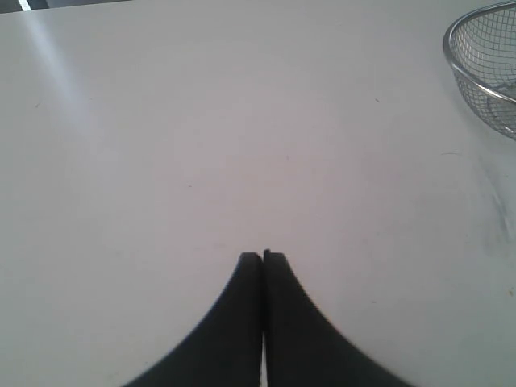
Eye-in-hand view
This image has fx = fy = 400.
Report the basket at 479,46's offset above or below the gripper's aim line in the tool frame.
up by 5.3 centimeters
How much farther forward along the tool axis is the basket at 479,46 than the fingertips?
32.1 centimeters
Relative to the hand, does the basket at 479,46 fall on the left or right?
right
